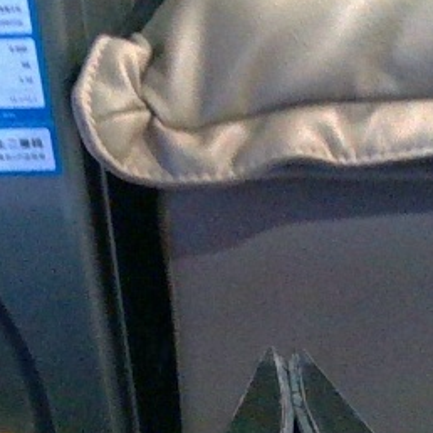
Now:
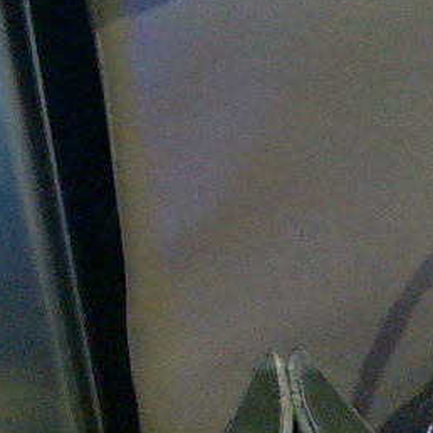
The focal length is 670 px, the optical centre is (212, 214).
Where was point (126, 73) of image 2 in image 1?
[193, 296]
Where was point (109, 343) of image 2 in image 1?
out of view
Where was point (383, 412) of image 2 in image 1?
out of view
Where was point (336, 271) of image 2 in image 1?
out of view
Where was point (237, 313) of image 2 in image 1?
out of view
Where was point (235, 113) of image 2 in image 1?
[282, 327]
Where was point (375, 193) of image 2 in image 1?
[397, 385]
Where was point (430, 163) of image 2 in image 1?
out of view
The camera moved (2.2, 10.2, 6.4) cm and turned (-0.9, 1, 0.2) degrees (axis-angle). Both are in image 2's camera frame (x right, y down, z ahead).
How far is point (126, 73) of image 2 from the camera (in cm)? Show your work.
In image 1: (193, 296)
Lens distortion: small
Corrected for the turn = (193, 296) rotated by (0.9, -1, -0.2) degrees = (182, 285)
Parallax in y = 285 − 73 = 212 px
Pixels from centre = 285 − 214 = 71 px
Depth = (focal length × move down − pixels from centre × move ahead) / parallax = (670 × 10.2 − 71 × 6.4) / 212 = (6834 − 454.4) / 212 = 6379.6 / 212 = 30.1 cm
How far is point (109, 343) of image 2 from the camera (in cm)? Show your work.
In image 1: out of view, so can't triangulate
Depth ≈ 39.8 cm
